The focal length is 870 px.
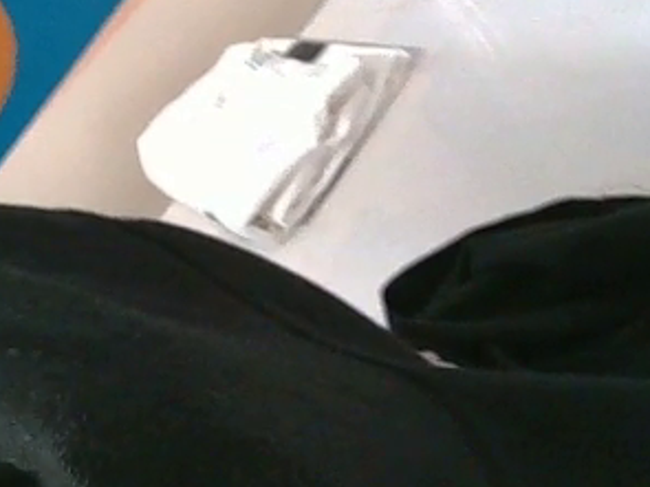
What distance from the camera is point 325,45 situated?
2.368 ft

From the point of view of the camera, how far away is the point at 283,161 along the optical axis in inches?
24.64

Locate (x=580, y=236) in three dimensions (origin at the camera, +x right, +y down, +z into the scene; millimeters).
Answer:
(110, -3, 397)

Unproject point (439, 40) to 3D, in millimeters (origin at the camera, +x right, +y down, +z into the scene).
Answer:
(83, -151, 657)

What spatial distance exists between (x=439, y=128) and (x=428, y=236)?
0.301ft

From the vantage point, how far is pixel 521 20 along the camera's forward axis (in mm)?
604

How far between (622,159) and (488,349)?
0.482ft

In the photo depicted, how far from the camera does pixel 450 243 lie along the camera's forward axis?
0.48 metres

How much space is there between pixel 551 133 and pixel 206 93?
0.34m

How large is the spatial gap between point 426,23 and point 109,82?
30.5cm

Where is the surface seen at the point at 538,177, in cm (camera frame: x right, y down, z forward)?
(12.0, -3.8, 51.3)

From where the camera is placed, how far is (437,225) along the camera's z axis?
1.782 ft

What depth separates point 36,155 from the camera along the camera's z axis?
77.2cm

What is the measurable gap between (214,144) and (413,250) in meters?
0.21

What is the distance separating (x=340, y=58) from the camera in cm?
66.4

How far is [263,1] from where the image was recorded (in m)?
0.87

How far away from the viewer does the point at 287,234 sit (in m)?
0.63
